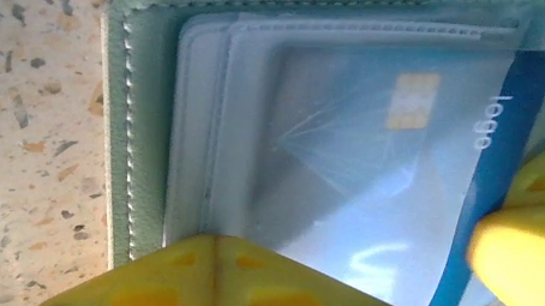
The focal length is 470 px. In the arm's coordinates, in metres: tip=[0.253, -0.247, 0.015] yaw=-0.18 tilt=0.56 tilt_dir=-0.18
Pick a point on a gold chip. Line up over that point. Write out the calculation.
Gold chip: at (413, 101)
Spot straight below the gripper: (196, 240)
Offset right in the picture: about 0.040 m
Offset up in the picture: about 0.030 m
Picture right, in the arm's axes = (cos(yaw), sin(yaw)) = (cos(-0.18), sin(-0.18)) = (0.984, -0.179)
Picture up, in the arm's axes = (-sin(yaw), cos(yaw)) = (0.179, 0.984)
Move = offset right * picture right + offset up * picture up = 0.040 * (0.984, -0.179) + 0.030 * (0.179, 0.984) = (0.045, 0.022) m
New position = tip + move = (0.253, -0.247) + (0.045, 0.022) = (0.298, -0.225) m
Distance to move = sqrt(0.045^2 + 0.022^2) = 0.050 m
Already lined up (within 0.02 m)? 0.050 >= 0.02, so no
